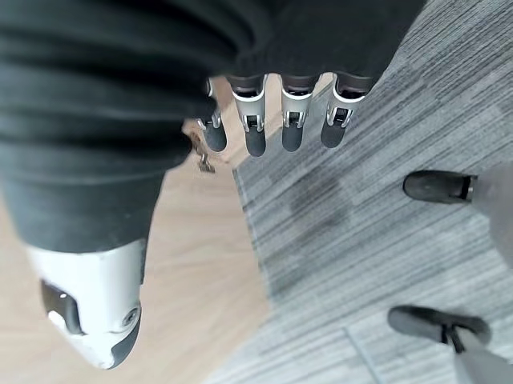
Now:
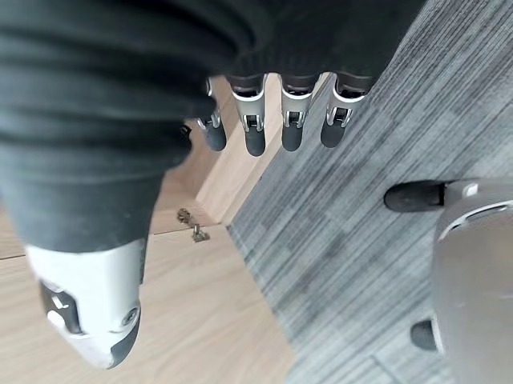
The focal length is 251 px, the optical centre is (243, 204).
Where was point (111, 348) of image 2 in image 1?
on the gripper
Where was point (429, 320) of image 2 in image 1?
[410, 306]
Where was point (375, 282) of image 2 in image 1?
[368, 259]
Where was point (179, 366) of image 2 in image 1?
[163, 281]
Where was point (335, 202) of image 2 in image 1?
[353, 171]
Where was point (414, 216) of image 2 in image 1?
[427, 204]
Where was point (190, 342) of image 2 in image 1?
[178, 263]
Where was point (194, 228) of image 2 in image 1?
[202, 156]
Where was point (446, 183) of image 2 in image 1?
[471, 177]
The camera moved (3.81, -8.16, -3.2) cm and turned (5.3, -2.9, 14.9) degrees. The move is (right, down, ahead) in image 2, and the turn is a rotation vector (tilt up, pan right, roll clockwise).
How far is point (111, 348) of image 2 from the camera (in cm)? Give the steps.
Match in image 1: it moves with the camera, so can't triangulate
Estimated depth ≈ 9.6 cm
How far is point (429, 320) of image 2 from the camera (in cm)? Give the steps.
Match in image 1: (410, 306)
Lens distortion: small
With the camera's turn undone = (410, 306) rotated by (-5.3, 2.9, -14.9) degrees = (461, 286)
Disparity in y = 286 - 320 = -34 px
Pixels from centre = 286 - 204 = 82 px
Depth = (focal length * move down - pixels from centre * move ahead) / disparity = (251 * (-8.16) - 82 * (-3.2)) / (-34) = (-2048.16 - (-262.4)) / (-34) = -1785.76 / (-34) = 52.5 cm
